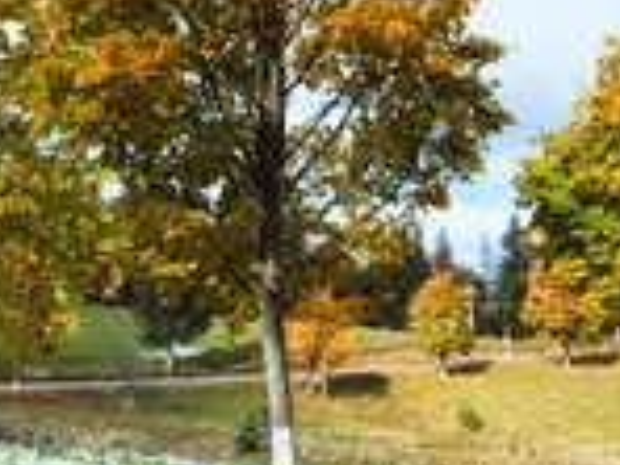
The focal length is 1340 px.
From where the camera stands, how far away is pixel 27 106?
2409 cm

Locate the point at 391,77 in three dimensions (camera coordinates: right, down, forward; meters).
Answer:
(1.21, -2.29, 20.22)

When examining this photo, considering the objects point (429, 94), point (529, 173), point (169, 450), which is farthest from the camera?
point (169, 450)

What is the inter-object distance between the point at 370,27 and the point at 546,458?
4110 cm

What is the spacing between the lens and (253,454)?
54.6 meters

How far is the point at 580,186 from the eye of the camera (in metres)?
23.8

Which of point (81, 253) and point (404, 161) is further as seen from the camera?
point (81, 253)

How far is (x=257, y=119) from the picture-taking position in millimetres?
20830

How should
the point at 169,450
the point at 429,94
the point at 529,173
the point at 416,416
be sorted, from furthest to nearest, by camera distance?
the point at 416,416 > the point at 169,450 > the point at 529,173 > the point at 429,94

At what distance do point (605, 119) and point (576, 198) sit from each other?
6.95 feet

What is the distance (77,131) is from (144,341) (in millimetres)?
62010

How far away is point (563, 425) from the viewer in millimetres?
69917

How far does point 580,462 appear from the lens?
54.7m

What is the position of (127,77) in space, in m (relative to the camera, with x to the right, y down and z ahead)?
(-2.34, -2.13, 19.57)

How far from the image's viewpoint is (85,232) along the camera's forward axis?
86.5 feet

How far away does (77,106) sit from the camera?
2013cm

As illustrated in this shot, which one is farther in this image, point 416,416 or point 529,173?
point 416,416

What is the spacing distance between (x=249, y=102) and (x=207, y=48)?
1119mm

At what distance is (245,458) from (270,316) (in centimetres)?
3335

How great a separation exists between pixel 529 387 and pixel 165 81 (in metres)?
60.4

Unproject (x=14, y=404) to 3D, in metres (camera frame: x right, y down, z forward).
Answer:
(-11.78, 7.15, 62.82)

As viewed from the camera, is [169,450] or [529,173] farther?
[169,450]

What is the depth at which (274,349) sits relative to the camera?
20.1 m
